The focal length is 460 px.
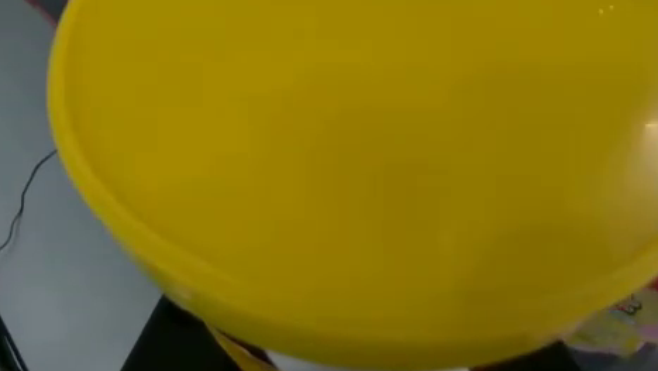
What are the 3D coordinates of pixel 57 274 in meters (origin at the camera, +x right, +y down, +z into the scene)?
(-0.849, 0.276, 1.361)

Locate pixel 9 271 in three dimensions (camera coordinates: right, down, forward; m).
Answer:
(-1.024, 0.274, 1.382)

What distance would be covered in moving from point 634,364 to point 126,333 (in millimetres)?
1157

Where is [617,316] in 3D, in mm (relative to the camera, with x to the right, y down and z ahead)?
(323, 148, 542)

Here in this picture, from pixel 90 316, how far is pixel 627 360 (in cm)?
127.5

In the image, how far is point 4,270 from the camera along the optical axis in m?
1.387

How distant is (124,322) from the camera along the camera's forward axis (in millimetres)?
1252

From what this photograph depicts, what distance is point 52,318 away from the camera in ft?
4.248

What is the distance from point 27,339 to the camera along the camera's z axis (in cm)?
127.4

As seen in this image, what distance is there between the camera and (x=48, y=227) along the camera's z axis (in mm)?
1446

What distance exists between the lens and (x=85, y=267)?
1.358 meters

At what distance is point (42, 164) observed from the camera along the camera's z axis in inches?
62.17

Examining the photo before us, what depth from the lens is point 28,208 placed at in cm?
149.3

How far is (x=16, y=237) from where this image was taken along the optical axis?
1.442 metres

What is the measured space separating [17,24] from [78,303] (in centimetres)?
137.6

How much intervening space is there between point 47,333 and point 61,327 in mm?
46

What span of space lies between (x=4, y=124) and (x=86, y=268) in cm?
76.0
